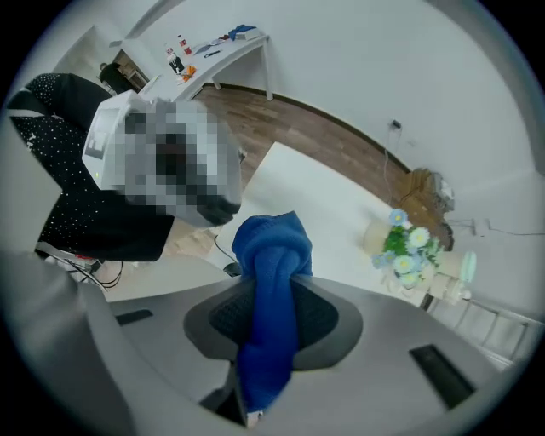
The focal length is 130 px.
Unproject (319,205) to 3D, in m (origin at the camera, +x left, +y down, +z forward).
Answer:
(-0.124, -0.024, 0.349)

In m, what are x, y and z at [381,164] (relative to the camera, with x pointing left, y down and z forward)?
(-1.125, -0.522, 1.086)

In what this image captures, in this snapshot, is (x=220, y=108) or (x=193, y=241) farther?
(x=220, y=108)

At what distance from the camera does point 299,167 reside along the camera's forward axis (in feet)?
1.199

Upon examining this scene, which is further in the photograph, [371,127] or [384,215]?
[371,127]

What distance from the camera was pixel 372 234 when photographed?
29.5 centimetres

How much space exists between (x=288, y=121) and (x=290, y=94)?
31.6 cm

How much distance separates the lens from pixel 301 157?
0.367 meters

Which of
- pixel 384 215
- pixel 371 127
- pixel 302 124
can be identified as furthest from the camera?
pixel 302 124

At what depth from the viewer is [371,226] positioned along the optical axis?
31.4 cm

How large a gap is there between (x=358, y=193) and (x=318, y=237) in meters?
0.179

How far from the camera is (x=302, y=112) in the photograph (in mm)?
1211

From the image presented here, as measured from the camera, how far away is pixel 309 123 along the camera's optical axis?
1.190 metres

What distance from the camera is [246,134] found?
122.7 centimetres

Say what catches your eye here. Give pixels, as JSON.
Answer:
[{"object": "bunched blue cloth", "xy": [271, 256]}]

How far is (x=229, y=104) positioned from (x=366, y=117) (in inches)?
62.16

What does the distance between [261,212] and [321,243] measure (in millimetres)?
186

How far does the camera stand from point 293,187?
1.182 ft
